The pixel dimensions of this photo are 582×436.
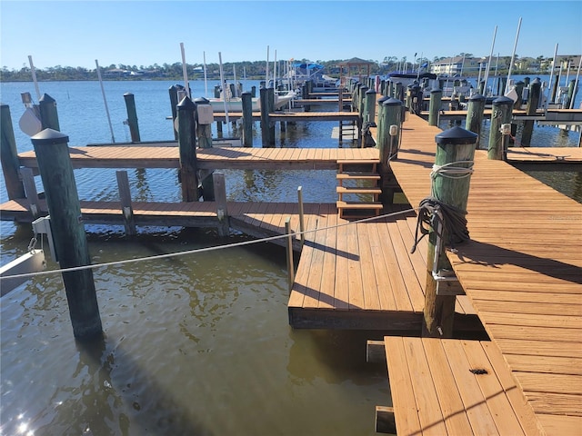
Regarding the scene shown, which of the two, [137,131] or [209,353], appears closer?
[209,353]

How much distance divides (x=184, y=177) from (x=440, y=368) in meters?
7.45

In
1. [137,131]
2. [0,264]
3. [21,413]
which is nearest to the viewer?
[21,413]

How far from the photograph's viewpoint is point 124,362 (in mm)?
5465

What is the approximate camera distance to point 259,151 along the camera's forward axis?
1018 centimetres

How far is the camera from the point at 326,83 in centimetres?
5228

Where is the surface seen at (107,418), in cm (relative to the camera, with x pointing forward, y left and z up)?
(464, 212, -232)

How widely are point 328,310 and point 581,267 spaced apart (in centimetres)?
257

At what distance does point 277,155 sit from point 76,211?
5171 mm

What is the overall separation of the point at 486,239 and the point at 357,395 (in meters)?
2.33

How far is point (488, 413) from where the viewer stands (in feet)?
9.63

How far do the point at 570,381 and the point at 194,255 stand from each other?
7076 mm

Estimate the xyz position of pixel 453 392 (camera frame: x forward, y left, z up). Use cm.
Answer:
(314, -127, -137)

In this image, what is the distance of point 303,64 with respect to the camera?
192 feet

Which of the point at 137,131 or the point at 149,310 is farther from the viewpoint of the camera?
the point at 137,131

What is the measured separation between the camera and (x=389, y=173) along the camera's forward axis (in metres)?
8.51

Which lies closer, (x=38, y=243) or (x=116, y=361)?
(x=116, y=361)

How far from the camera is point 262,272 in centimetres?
776

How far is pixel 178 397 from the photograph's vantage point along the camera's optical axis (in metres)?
4.85

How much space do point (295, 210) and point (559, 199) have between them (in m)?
4.80

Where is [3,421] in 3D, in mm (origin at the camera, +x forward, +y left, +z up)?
(4582, 3289, -2333)

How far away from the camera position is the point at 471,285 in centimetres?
339

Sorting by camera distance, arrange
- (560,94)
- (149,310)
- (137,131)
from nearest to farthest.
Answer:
(149,310)
(137,131)
(560,94)
